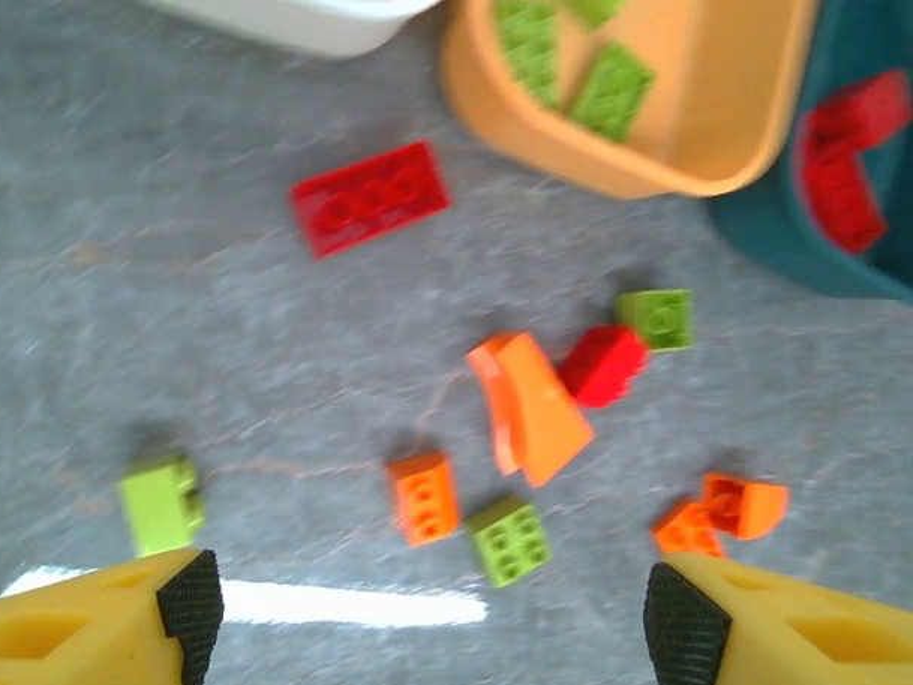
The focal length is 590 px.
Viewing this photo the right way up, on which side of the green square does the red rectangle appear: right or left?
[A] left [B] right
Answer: [A] left
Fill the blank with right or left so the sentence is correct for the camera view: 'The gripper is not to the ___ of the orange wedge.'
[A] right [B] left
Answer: [A] right
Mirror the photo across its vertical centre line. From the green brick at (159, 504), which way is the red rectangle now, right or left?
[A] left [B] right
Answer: [A] left
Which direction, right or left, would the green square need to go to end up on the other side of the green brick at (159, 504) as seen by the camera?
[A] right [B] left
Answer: [B] left
